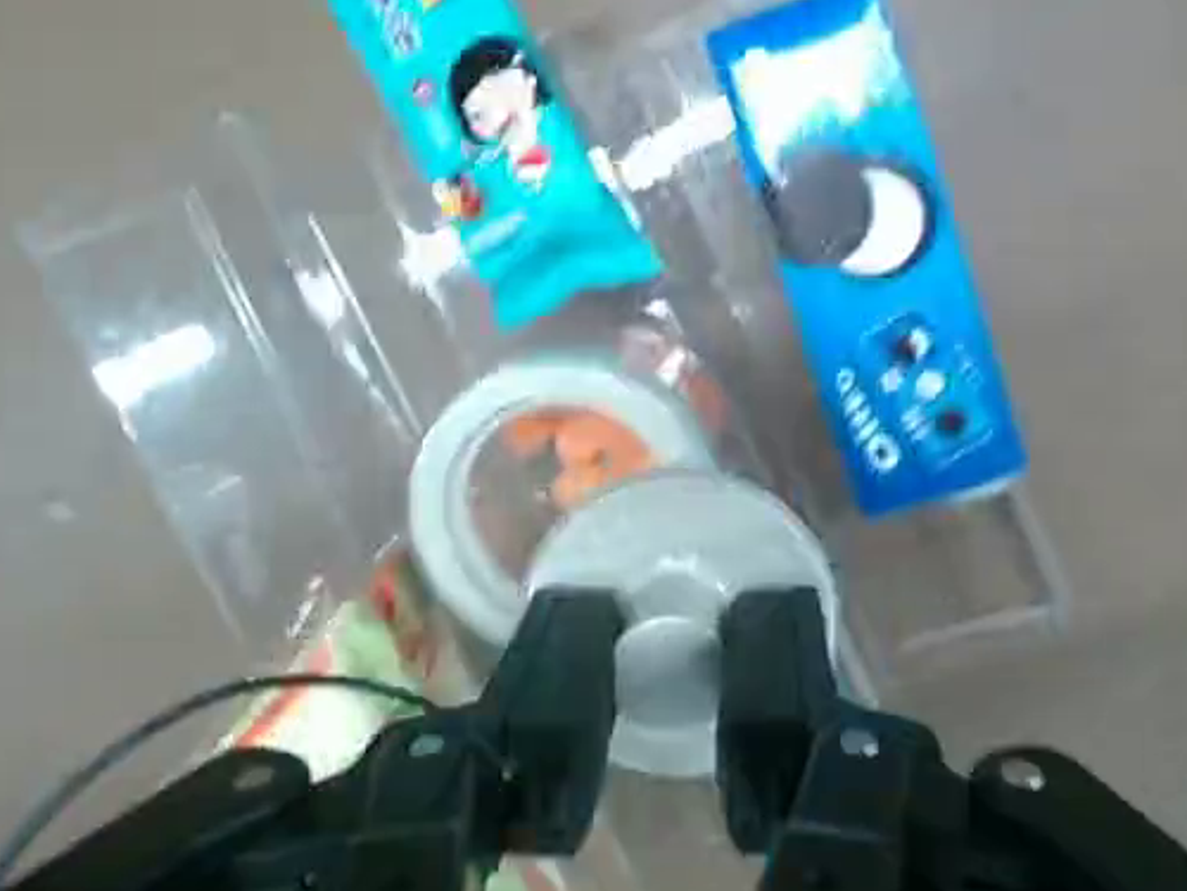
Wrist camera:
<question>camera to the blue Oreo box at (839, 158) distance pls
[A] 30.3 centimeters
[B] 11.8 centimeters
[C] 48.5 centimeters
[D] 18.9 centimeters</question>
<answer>A</answer>
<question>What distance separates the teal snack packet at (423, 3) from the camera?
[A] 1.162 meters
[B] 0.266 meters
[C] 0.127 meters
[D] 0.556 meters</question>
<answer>B</answer>
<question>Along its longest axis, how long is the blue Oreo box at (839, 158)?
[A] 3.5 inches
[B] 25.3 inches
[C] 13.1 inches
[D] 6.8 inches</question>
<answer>D</answer>
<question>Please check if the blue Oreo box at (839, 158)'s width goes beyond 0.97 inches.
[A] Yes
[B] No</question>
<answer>A</answer>
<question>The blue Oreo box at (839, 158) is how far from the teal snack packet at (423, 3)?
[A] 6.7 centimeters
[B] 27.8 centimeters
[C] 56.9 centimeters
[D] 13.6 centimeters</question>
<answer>D</answer>
